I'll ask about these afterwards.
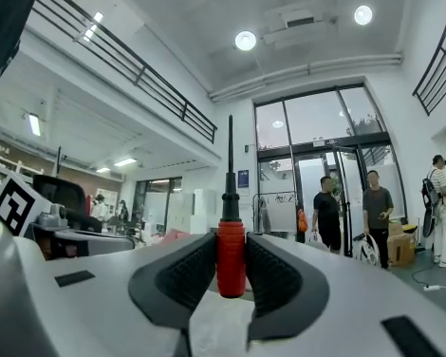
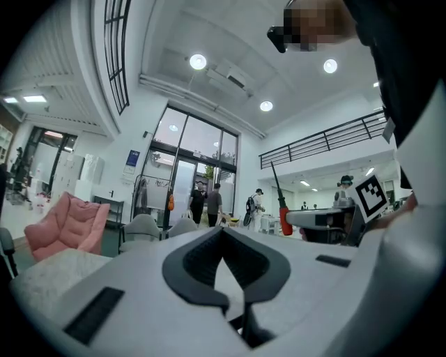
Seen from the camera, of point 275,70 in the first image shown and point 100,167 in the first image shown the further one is point 100,167 in the first image shown.
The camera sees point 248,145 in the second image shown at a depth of 5.0 meters.
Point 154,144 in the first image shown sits 2.9 meters from the camera.
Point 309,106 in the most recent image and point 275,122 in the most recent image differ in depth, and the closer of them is point 309,106 in the most recent image.
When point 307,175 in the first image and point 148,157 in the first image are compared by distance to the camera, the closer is point 307,175 in the first image.
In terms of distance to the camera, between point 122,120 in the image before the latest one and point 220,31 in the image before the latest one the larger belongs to point 220,31 in the image before the latest one.
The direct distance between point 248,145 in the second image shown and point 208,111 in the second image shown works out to 2.4 meters.
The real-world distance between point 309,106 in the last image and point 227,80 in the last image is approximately 3.7 meters.
